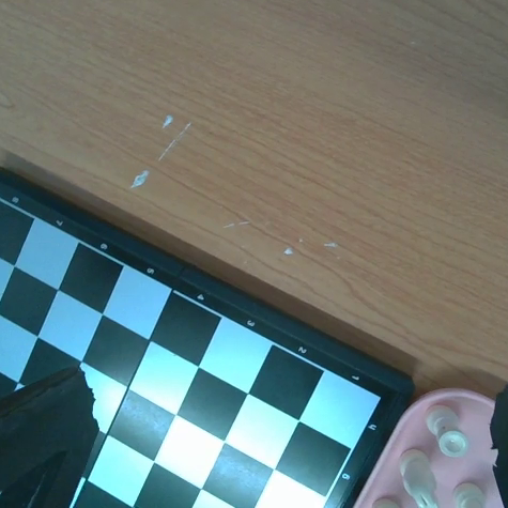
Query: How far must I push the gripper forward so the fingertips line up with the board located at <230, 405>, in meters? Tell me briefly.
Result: 0.101 m or so.
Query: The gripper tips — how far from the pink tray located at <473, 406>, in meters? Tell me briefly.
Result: Close to 0.174 m.
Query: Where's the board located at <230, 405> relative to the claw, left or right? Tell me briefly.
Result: Left for the board located at <230, 405>.
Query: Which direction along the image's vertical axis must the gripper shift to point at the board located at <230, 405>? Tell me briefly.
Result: Down, as the camera sees it.
